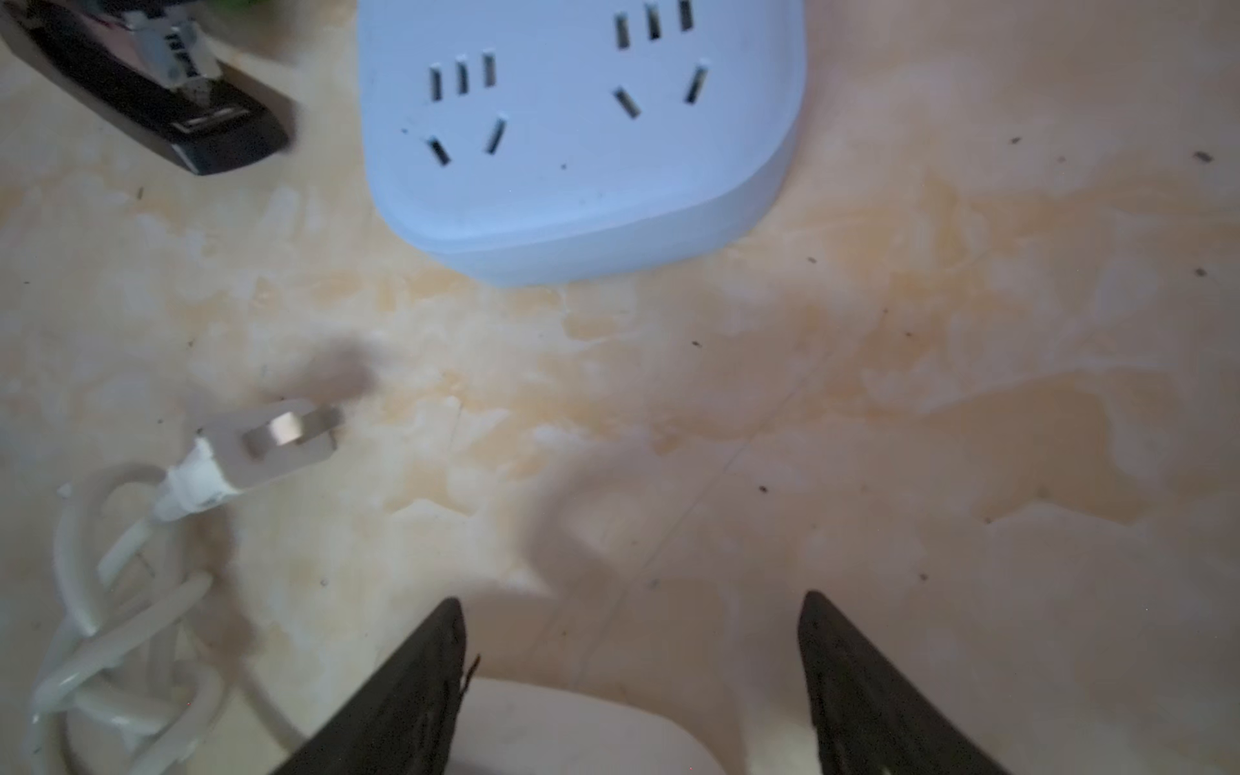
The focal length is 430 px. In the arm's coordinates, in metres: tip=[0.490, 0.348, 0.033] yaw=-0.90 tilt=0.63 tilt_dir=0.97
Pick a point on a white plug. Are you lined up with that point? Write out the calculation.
White plug: pixel (252, 445)
Going straight down, the gripper lands at: (635, 600)
Offset right in the picture ≈ -0.093 m
Offset up in the picture ≈ 0.038 m
Picture right, in the arm's axes = (cos(yaw), sin(yaw)) = (cos(-0.90), sin(-0.90)) = (0.622, -0.783)
Picture up, in the arm's axes = (-sin(yaw), cos(yaw)) = (0.783, 0.622)
Move = offset right × picture right + offset up × picture up = -0.093 × (0.622, -0.783) + 0.038 × (0.783, 0.622) = (-0.028, 0.096) m
New position = tip + move = (0.490, 0.348) + (-0.028, 0.096) = (0.462, 0.444) m
Distance to move = √((-0.028)² + 0.096²) = 0.100 m
Lined up (within 0.02 m)? 0.100 ≥ 0.02, so no
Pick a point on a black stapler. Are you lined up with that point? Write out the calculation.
Black stapler: pixel (126, 55)
Going straight down, the gripper lands at: (635, 600)
Offset right in the picture ≈ -0.135 m
Offset up in the picture ≈ 0.138 m
Picture right, in the arm's axes = (cos(yaw), sin(yaw)) = (cos(-0.90), sin(-0.90)) = (0.622, -0.783)
Picture up, in the arm's axes = (-sin(yaw), cos(yaw)) = (0.783, 0.622)
Move = offset right × picture right + offset up × picture up = -0.135 × (0.622, -0.783) + 0.138 × (0.783, 0.622) = (0.024, 0.192) m
New position = tip + move = (0.490, 0.348) + (0.024, 0.192) = (0.514, 0.540) m
Distance to move = √(0.024² + 0.192²) = 0.193 m
Lined up (within 0.02 m)? 0.193 ≥ 0.02, so no
